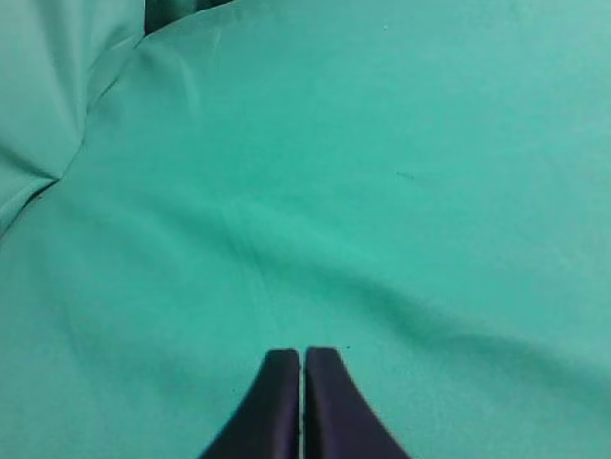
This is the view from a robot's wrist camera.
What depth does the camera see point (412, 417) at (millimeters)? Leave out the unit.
259

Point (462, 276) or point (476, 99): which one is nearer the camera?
point (462, 276)

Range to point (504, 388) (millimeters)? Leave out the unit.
258

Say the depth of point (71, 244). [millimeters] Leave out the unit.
384

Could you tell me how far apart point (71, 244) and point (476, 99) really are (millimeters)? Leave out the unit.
268

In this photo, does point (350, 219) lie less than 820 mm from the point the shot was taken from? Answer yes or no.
Yes.

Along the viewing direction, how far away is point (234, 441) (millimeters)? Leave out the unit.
83

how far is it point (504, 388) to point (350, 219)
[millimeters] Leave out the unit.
124

